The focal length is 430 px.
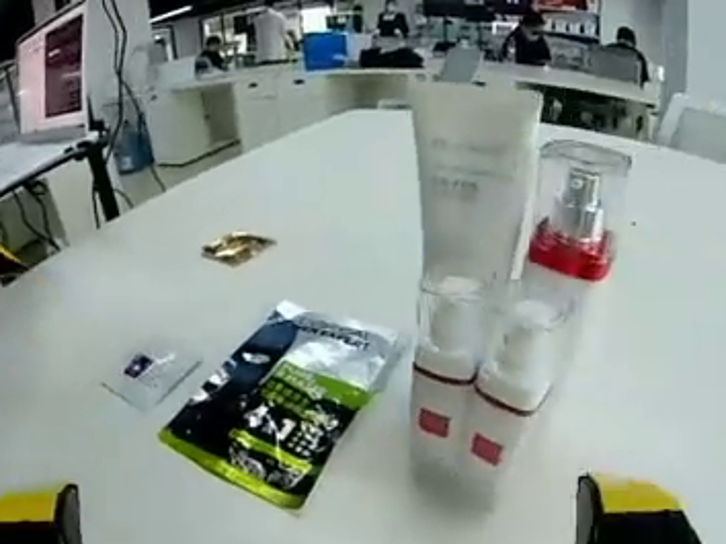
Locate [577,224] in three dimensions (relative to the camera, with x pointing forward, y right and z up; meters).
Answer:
(0.164, 0.089, 0.020)

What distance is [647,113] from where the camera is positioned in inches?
87.21

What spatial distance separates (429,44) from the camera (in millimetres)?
5307

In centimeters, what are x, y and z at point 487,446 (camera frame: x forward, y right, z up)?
(17.3, 5.5, -7.5)

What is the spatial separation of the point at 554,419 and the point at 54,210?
7.305ft

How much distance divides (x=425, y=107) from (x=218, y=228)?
15.95 inches

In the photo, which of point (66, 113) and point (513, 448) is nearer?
point (513, 448)

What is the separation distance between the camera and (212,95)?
356.9 cm

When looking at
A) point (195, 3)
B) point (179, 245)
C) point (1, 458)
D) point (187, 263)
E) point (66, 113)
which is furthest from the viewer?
point (195, 3)

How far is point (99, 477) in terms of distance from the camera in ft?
0.710

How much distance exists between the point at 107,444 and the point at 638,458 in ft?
1.136

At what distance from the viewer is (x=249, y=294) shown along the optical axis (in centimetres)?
39.3

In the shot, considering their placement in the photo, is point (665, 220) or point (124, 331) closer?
point (124, 331)

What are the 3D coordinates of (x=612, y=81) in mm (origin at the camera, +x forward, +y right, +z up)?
(2546, 1818, 1389)

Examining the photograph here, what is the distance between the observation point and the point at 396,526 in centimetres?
19.4

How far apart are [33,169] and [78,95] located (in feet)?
0.489

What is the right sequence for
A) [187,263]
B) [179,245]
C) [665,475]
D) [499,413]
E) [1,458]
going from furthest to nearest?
[179,245] > [187,263] > [1,458] > [665,475] > [499,413]

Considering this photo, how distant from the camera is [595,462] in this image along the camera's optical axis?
0.213m

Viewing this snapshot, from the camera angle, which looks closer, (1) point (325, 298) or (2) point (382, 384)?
(2) point (382, 384)

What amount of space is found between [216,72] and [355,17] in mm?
2830

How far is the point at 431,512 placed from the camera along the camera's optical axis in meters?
0.200

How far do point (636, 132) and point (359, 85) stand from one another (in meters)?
1.954

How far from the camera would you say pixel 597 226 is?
0.162 m
